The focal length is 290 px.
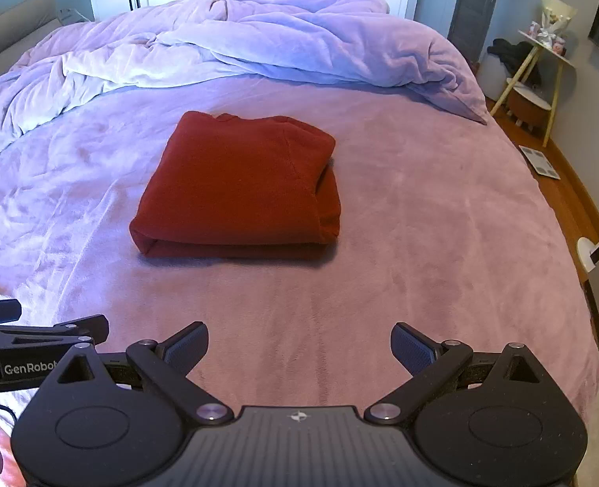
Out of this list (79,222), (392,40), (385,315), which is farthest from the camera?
(392,40)

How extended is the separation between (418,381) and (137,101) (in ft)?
2.478

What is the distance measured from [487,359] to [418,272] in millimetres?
239

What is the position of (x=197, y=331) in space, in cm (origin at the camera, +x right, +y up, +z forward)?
(-4.2, -3.6, 11.2)

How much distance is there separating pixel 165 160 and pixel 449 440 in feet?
1.281

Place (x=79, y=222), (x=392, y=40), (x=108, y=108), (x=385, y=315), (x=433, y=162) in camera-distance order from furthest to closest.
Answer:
(x=108, y=108) → (x=392, y=40) → (x=433, y=162) → (x=79, y=222) → (x=385, y=315)

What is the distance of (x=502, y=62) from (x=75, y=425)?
2490 mm

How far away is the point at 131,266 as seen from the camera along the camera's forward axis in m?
0.302

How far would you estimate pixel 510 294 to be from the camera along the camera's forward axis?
28.2 centimetres

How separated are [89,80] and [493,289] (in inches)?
40.26

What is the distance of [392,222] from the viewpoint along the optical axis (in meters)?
0.347

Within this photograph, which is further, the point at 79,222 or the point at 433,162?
the point at 433,162

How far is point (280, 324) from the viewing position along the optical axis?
0.270 m

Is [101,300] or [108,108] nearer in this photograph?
[101,300]

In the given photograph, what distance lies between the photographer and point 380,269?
30.7cm

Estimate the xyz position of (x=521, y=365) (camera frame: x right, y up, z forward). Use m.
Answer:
(0.070, -0.038, 0.067)

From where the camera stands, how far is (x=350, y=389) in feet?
0.762

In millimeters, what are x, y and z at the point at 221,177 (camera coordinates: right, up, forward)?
(-87, 74, 315)

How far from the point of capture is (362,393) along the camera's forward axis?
0.230 meters

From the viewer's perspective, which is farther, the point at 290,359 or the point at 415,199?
the point at 415,199

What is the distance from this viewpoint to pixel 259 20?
569 mm

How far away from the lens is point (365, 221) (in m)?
0.346

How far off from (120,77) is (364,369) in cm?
85.0
